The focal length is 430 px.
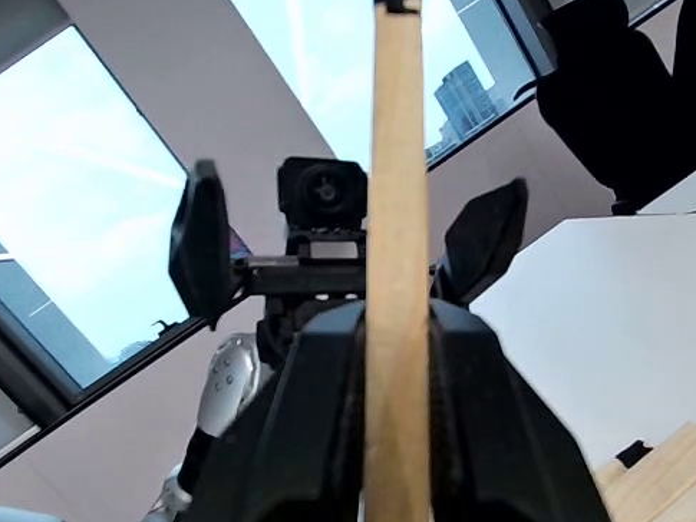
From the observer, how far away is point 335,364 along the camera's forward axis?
0.070 meters

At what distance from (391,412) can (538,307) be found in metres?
0.577

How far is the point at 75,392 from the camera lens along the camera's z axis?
6.085 ft

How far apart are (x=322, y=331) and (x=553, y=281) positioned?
64.2 centimetres

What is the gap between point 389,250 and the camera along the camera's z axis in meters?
0.088

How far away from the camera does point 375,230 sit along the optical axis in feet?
0.296

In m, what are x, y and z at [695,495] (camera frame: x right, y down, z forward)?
(0.196, 0.132, 0.220)

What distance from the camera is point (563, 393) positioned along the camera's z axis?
1.312ft

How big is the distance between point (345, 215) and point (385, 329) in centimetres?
15.7

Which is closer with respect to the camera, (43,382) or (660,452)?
(660,452)

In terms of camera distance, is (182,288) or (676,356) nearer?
(182,288)

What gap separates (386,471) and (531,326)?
1.768 feet

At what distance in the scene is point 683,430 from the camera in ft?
0.857

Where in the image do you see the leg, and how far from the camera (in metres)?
(398, 152), 0.096 metres

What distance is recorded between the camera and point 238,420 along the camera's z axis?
66mm

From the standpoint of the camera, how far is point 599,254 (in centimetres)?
62.6

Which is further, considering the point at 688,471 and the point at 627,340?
the point at 627,340

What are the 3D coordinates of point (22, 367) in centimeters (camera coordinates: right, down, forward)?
(-129.8, 43.3, 182.3)
